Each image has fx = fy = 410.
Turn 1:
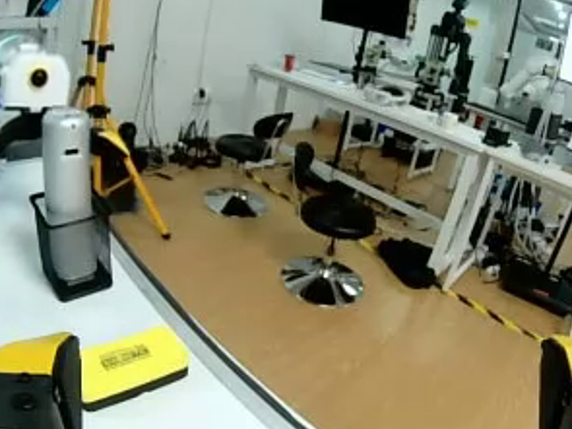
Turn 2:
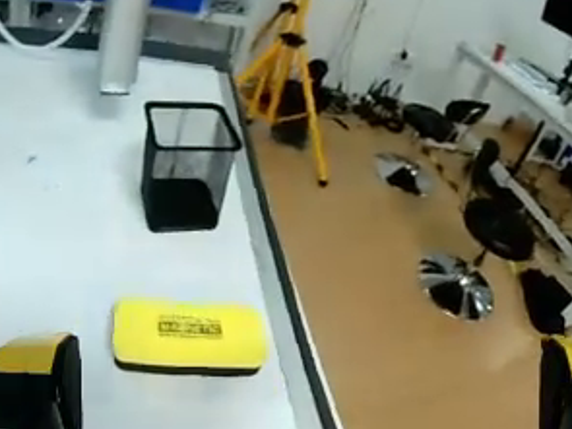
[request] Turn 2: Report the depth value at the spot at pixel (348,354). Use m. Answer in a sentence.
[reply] The spot at pixel (348,354) appears at a camera distance of 1.26 metres.
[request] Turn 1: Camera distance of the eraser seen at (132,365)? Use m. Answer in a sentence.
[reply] The distance from the camera to the eraser seen at (132,365) is 0.32 metres.
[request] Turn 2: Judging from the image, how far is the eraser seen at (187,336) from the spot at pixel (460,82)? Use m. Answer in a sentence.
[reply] From the eraser seen at (187,336) to the spot at pixel (460,82) it is 3.20 metres.
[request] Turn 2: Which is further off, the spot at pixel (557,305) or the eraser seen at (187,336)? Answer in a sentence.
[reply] Comparing the spot at pixel (557,305) with the eraser seen at (187,336), the object at greater depth is the spot at pixel (557,305).
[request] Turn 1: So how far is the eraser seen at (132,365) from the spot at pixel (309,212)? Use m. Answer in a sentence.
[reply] The straight-line distance between the eraser seen at (132,365) and the spot at pixel (309,212) is 1.31 metres.
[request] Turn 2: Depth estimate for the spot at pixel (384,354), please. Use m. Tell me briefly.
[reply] The depth of the spot at pixel (384,354) is 1.29 metres.
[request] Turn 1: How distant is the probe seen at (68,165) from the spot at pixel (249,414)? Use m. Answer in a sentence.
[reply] Measured point to point, the spot at pixel (249,414) and the probe seen at (68,165) are 0.29 metres apart.
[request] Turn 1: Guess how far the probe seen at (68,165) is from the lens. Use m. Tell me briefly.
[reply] The probe seen at (68,165) sits 0.37 metres from the camera.
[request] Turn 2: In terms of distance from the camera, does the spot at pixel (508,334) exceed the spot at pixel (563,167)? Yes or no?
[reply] no
